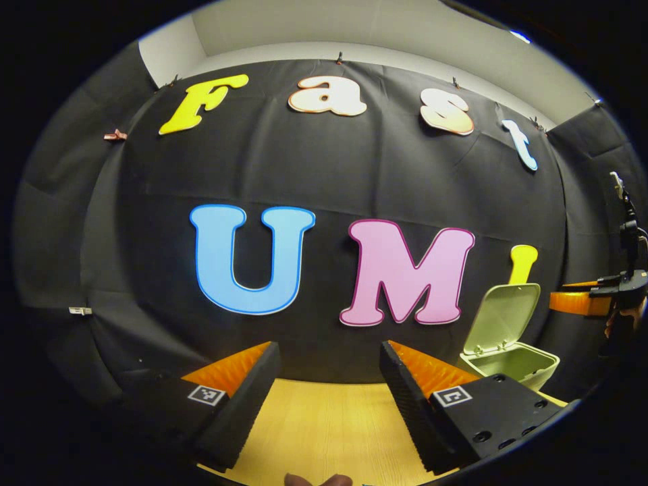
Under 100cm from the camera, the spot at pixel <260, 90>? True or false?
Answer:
true
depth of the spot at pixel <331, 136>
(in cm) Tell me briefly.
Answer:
Looks like 52.0cm.
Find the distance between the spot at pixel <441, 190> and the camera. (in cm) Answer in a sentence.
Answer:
It's roughly 51.6cm from the lens.
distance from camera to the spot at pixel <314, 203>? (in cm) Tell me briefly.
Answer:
Looks like 49.9cm.
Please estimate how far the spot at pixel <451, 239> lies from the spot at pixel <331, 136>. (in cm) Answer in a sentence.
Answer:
I'd say 45.5cm.
